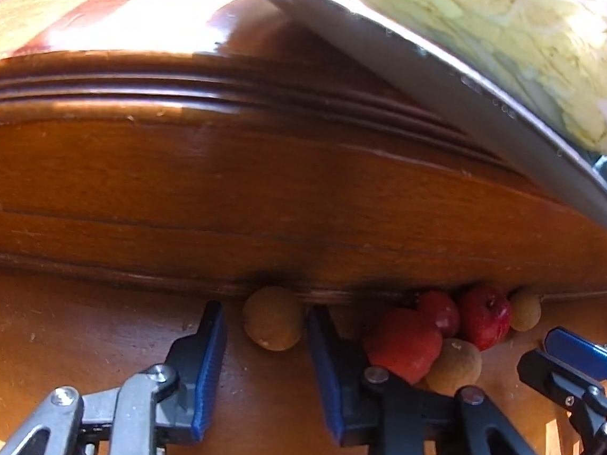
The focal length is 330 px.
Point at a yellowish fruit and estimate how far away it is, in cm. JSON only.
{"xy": [272, 312], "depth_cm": 11.2}
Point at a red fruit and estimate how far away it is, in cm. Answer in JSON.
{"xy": [405, 343], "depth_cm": 10.7}
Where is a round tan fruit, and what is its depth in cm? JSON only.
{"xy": [526, 305], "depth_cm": 13.4}
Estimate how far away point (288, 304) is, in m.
0.116
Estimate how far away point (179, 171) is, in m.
0.079
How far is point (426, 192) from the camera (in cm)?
8.2
